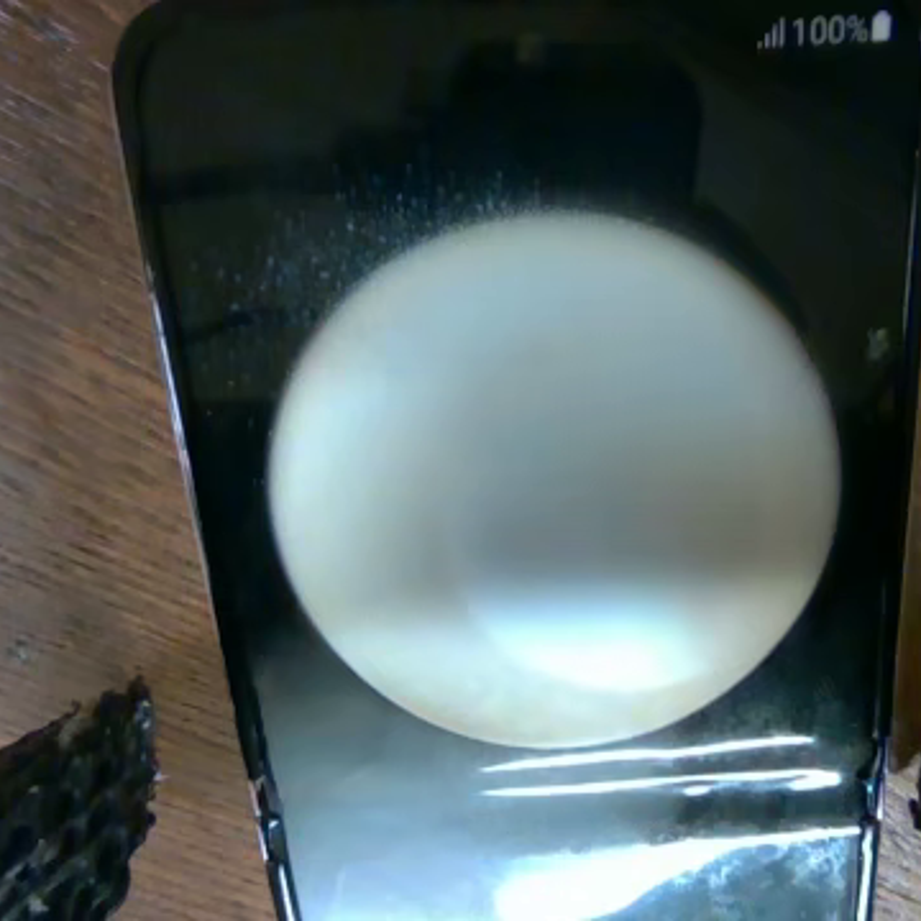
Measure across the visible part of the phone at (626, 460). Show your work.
Real span ≈ 7.6 cm
Edge pixels: (185, 460), (909, 460)
Apparent span = 909 - 185 = 724 px
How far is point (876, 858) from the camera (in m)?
0.103
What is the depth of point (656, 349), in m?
0.080
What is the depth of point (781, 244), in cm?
8.0
